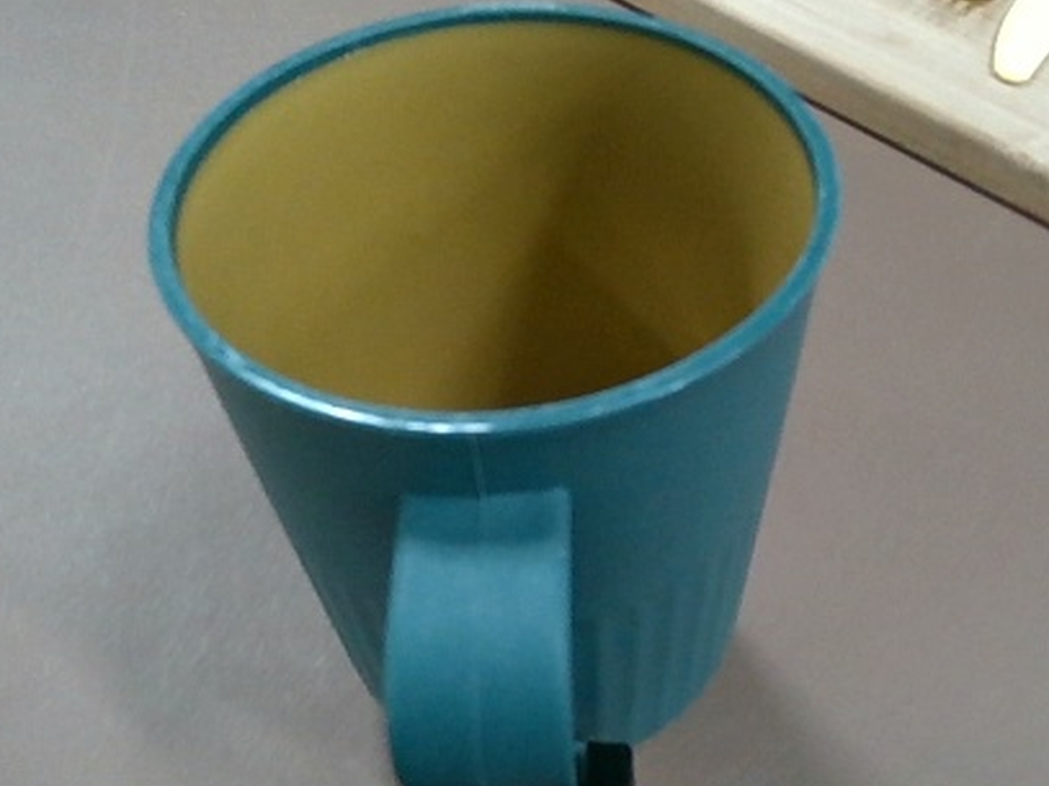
The handle seen at (x=480, y=630) and the cup seen at (x=490, y=256) are 8.9 centimeters apart.
The span of the cup along its longest direction is 10.9 centimeters.
A gripper closing on the cup needs an opening of about 6.7 centimeters.
